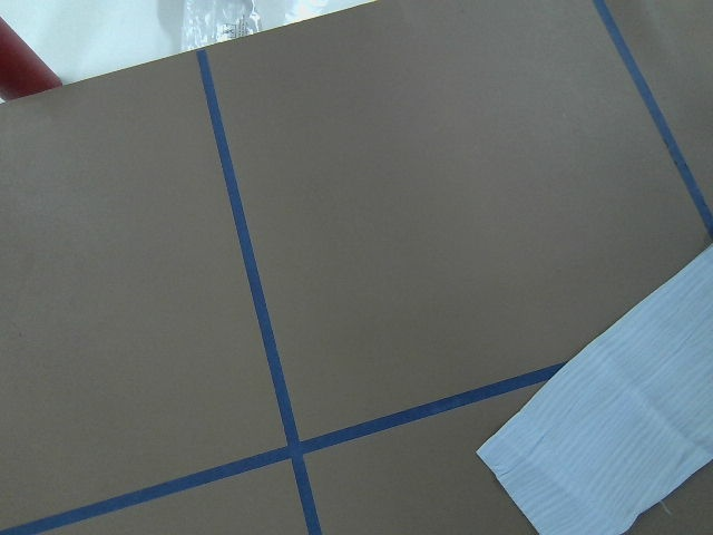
Who's closer to the camera, the spot at (x=57, y=73) or the spot at (x=110, y=370)? Format: JSON
=> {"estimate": "spot at (x=110, y=370)"}
If you stretched a string from the spot at (x=664, y=210) straight to the spot at (x=71, y=473), how long would it be in cm? Format: JSON
=> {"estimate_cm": 55.1}
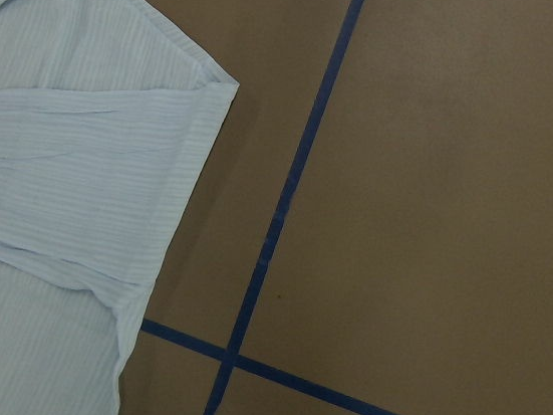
If you stretched a string from the spot at (x=541, y=118) straight to the spot at (x=308, y=84), how long would it be in cm? Format: JSON
=> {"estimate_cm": 18.3}
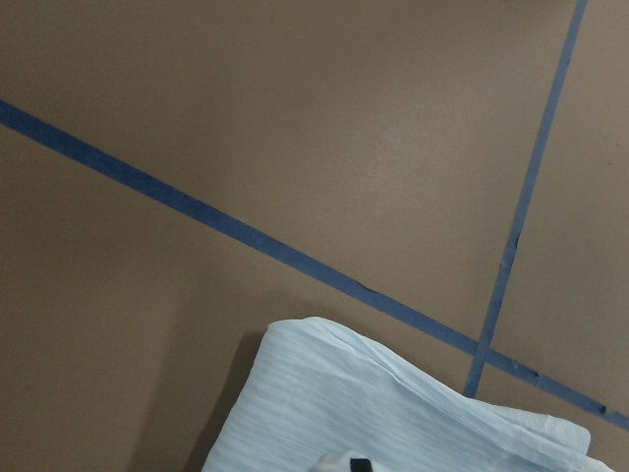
If you stretched a string from the spot at (x=7, y=47) straight to the spot at (x=541, y=282), how long would it be in cm? Format: JSON
=> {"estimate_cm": 34.2}
